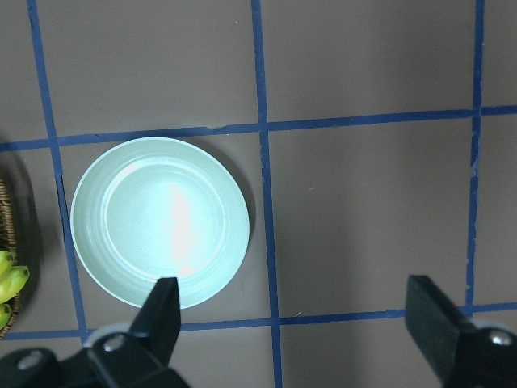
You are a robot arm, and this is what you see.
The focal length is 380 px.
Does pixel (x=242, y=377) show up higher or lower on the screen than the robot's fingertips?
lower
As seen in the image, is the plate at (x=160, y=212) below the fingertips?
no
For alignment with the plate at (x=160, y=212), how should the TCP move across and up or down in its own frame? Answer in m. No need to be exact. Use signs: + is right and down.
[-0.14, 0.04]
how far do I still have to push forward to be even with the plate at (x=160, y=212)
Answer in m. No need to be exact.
0.27
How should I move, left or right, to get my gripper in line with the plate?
left
